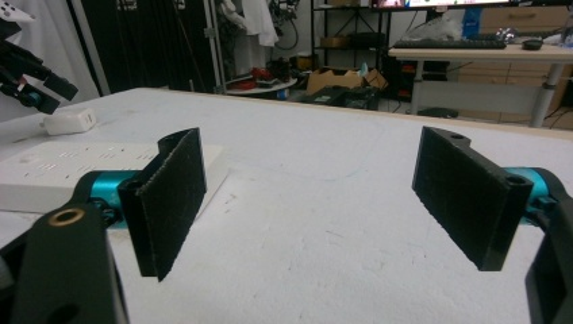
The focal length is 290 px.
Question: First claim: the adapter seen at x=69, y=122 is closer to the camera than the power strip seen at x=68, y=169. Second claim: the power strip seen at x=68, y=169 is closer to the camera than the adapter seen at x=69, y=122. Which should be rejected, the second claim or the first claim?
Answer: the first claim

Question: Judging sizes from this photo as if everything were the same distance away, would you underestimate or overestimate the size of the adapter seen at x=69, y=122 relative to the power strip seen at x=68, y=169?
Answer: underestimate

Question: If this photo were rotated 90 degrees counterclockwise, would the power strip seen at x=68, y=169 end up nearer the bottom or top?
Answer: bottom

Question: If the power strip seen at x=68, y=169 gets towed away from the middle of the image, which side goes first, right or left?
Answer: left

